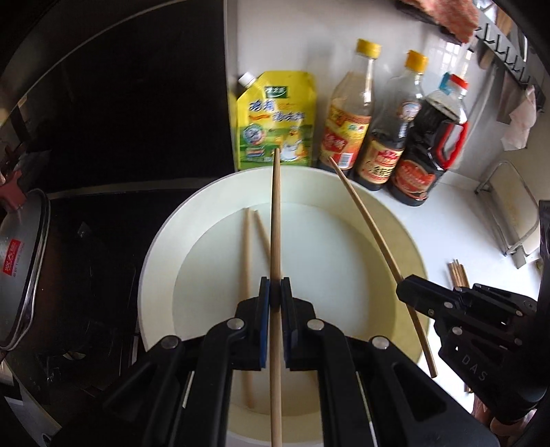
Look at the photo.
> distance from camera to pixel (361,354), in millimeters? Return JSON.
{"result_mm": 66}
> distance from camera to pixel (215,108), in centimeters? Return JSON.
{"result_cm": 23.3}
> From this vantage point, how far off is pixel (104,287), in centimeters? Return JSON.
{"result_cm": 17.8}
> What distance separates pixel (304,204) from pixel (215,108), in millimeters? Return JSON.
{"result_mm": 179}
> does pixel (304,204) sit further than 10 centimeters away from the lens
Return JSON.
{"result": true}
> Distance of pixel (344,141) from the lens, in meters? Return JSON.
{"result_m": 0.280}
